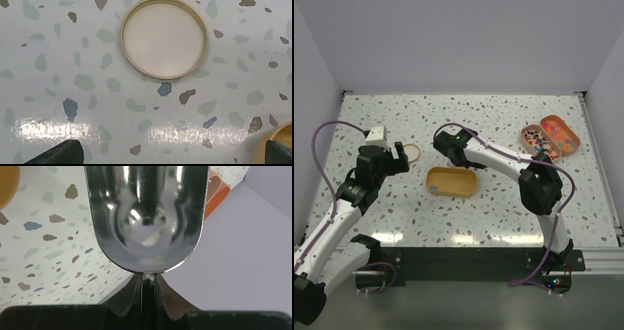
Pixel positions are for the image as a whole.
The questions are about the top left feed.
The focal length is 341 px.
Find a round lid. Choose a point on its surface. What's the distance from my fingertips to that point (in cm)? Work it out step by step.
Where the fingertips would meet: pixel (172, 147), depth ~ 14.8 cm
Round lid: pixel (165, 38), depth ~ 34.0 cm
Forward = object depth - fingertip depth = 34.0 - 14.8 = 19.2 cm
Right of the fingertips ~ -1.8 cm
Down from the fingertips ~ -7.7 cm
Total distance = sqrt(forward**2 + right**2 + down**2) = sqrt(19.2**2 + (-1.8)**2 + (-7.7)**2) = 20.8 cm
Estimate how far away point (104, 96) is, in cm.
31.6
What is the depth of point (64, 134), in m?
0.302
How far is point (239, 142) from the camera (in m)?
0.329
